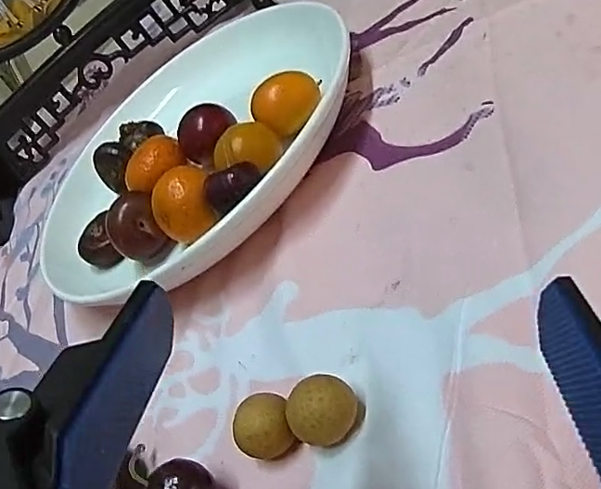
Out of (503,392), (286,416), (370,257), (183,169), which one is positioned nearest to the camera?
(503,392)

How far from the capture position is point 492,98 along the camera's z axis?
24.8 cm

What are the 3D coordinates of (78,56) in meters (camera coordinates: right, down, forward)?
(-0.234, -0.184, 0.536)

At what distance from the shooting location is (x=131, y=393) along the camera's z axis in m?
0.100

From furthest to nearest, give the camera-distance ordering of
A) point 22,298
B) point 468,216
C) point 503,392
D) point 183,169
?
point 22,298, point 183,169, point 468,216, point 503,392

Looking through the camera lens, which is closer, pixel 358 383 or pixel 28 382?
pixel 358 383

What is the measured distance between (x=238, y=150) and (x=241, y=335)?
94 millimetres

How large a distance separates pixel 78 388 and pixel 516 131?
20.5 centimetres

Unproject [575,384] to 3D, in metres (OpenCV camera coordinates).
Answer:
(0.049, 0.028, 0.095)

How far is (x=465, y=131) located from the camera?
24.9 centimetres

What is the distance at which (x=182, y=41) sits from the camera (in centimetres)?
56.0

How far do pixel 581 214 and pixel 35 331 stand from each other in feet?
1.184

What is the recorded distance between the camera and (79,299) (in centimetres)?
29.5

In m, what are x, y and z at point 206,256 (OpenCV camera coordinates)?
(-0.044, 0.006, 0.268)

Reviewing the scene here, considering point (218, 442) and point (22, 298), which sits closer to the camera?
point (218, 442)

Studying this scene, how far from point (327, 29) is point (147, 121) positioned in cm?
16.1

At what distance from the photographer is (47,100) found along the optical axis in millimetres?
558

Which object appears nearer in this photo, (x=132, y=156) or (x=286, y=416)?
(x=286, y=416)

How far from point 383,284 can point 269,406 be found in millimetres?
68

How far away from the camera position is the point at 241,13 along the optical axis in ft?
1.786

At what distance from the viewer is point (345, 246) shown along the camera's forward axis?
10.06 inches

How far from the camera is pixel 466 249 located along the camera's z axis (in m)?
0.213

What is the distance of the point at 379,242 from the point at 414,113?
0.253 feet
